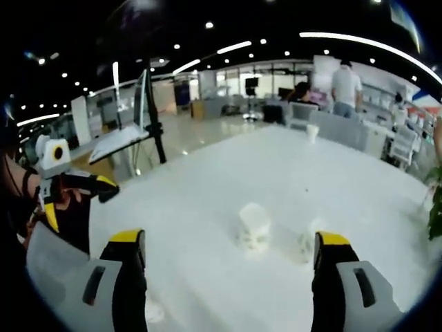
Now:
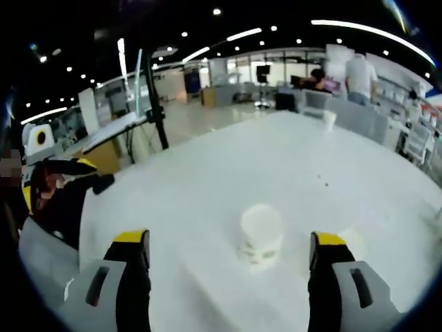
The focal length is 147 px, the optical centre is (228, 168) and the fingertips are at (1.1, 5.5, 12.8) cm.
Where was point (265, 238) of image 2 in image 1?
[257, 234]
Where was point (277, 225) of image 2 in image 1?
[267, 223]
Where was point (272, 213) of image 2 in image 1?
[262, 212]
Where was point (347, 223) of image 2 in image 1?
[330, 220]
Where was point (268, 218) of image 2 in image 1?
[260, 215]
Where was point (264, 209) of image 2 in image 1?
[256, 207]
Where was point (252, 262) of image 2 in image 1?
[246, 255]
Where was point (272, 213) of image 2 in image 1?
[262, 211]
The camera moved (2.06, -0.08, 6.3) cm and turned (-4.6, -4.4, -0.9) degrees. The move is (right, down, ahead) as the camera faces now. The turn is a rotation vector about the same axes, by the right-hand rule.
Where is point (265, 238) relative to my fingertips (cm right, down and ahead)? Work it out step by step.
In image 1: (257, 234)
Lens distortion: too large to triangulate
Depth by eye ≈ 13.9 cm
Right of the camera ≈ 3.9 cm
Down from the camera ≈ 7.4 cm
From the fingertips = (right, down, depth) - fingertips = (3.9, 7.4, 13.9) - (1.1, 5.5, 12.8) = (2.8, 1.9, 1.1) cm
Is that point where the fingertips would close? no
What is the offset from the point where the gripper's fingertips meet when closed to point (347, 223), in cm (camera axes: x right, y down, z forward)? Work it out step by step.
In image 1: (330, 220)
Lens distortion: too large to triangulate
Depth by eye ≈ 19.8 cm
Right of the camera ≈ 22.6 cm
Down from the camera ≈ 10.6 cm
From the fingertips = (right, down, depth) - fingertips = (22.6, 10.6, 19.8) - (1.1, 5.5, 12.8) = (21.5, 5.1, 7.0) cm
Is that point where the fingertips would close? no
